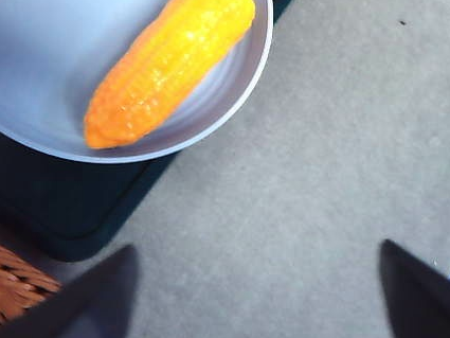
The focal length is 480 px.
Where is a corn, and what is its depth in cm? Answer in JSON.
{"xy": [169, 57], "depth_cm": 27.1}
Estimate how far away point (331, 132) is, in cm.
34.4
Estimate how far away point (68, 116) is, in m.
0.291
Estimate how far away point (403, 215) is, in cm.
34.5
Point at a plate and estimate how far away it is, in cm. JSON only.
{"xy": [41, 12], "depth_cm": 30.7}
